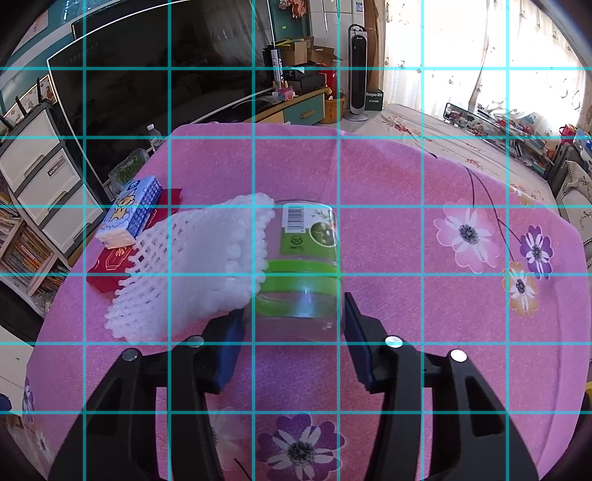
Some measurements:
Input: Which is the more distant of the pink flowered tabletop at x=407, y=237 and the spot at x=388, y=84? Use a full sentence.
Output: Comparing how far the pink flowered tabletop at x=407, y=237 and the spot at x=388, y=84 are from the camera, the farther is the spot at x=388, y=84.
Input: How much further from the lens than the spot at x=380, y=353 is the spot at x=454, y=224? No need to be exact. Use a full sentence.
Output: Seen from the camera, the spot at x=454, y=224 lies further off than the spot at x=380, y=353 by about 4 in.
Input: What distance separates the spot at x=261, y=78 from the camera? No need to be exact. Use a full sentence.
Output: Measured from the camera, the spot at x=261, y=78 is 54 in away.
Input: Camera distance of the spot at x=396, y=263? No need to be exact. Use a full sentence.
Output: The spot at x=396, y=263 appears at a camera distance of 6 in.
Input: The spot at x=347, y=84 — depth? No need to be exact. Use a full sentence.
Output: Relative to the camera, the spot at x=347, y=84 sits at a depth of 67 in.
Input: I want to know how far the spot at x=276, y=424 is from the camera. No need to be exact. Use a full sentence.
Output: The camera's distance to the spot at x=276, y=424 comes out to 4 in.
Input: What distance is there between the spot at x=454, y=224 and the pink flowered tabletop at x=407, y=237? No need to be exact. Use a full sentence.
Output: Going straight from the spot at x=454, y=224 to the pink flowered tabletop at x=407, y=237 covers 2 in.
